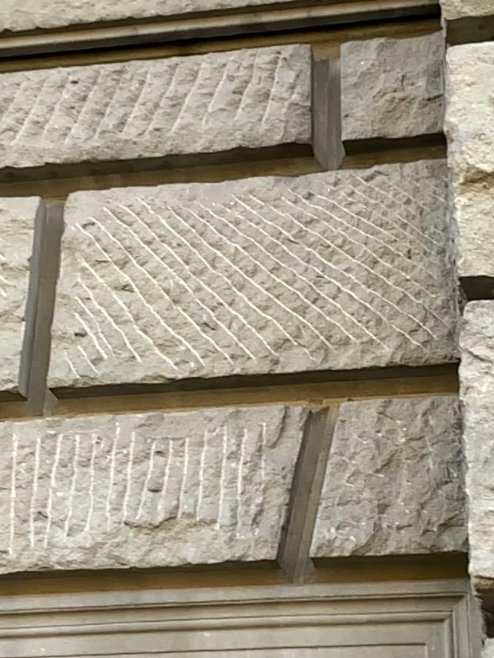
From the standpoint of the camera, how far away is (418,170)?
2404mm

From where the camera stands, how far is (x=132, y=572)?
2.19 metres

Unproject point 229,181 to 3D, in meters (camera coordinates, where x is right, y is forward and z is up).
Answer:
(-0.03, 2.47, 0.30)

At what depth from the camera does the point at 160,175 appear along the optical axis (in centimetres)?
252

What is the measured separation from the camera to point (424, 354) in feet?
7.29

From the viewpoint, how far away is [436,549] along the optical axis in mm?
2064

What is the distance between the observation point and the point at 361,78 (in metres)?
2.52

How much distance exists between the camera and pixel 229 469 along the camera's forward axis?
221 centimetres

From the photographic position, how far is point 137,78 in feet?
8.61

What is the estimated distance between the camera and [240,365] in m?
2.29

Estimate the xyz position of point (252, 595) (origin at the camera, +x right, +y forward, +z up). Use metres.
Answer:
(0.01, 2.15, -0.47)
